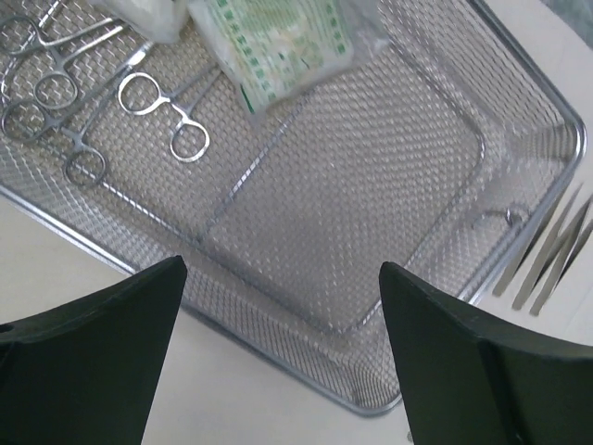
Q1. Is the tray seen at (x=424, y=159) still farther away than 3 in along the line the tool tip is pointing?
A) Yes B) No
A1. A)

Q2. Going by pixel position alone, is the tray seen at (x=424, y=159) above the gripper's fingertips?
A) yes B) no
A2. A)

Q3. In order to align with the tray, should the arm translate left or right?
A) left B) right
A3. B)

